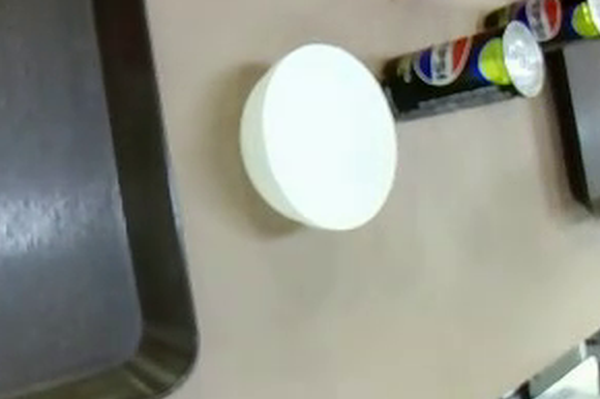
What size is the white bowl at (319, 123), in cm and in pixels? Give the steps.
Physical span ~ 11.0 cm
Edges: (318, 44), (318, 226)
Apparent span = 226 - 44 = 182 px
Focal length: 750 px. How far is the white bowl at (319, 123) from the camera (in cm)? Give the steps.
Distance = focal length * physical span / apparent span = 750 * 11.0 / 182 = 45.3 cm
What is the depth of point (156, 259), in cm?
39.7
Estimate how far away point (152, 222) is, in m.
0.396
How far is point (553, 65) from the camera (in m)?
0.744
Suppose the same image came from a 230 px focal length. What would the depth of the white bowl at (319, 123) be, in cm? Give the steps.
Distance = focal length * physical span / apparent span = 230 * 11.0 / 182 = 13.9 cm
